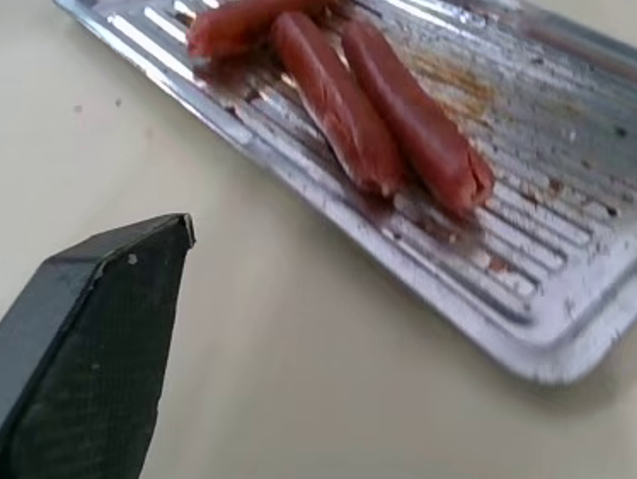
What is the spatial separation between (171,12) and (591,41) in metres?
0.160

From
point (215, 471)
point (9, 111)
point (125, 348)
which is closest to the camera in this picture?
point (125, 348)

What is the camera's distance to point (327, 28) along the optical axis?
0.837 ft

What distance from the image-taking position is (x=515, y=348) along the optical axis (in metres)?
0.142

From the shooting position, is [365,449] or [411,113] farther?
[411,113]

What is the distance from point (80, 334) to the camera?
0.069 meters

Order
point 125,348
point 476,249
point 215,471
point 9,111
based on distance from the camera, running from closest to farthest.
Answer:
point 125,348, point 215,471, point 476,249, point 9,111

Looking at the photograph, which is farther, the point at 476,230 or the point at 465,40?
the point at 465,40

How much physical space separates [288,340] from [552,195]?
0.284 ft

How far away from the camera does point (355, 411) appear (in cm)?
14.3

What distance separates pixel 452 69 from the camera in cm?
23.8

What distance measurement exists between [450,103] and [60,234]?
0.126 m

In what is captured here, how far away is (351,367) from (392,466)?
25 millimetres

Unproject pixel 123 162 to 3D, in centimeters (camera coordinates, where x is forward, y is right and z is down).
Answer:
(20.3, -5.7, -2.3)

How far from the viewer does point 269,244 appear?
183 millimetres

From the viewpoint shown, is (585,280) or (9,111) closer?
(585,280)

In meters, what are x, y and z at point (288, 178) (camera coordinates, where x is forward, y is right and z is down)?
(0.175, -0.008, -0.016)

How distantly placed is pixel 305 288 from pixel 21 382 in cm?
11.1

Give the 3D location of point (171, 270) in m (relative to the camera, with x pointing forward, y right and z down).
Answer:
(0.096, -0.020, 0.004)

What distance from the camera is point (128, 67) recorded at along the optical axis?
238 mm

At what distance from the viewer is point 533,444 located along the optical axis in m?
0.138

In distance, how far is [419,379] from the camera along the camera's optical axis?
0.149m
